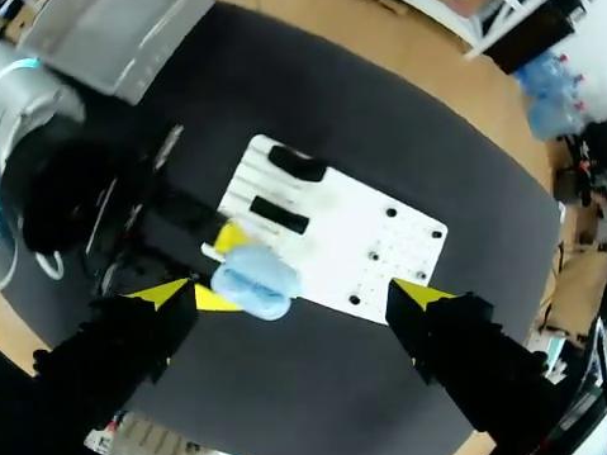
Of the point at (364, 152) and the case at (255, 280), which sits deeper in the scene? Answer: The point at (364, 152) is deeper.
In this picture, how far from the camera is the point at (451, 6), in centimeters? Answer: Maybe 97.9 centimeters.
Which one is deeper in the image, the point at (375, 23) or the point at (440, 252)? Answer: The point at (375, 23) is farther.
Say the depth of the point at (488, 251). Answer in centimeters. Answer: About 36.9 centimeters.
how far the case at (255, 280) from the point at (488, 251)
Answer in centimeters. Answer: Roughly 40.1 centimeters in a straight line.
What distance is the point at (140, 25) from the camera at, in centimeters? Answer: Close to 29.0 centimeters.
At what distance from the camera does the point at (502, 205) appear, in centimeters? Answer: The depth is 37.3 centimeters.
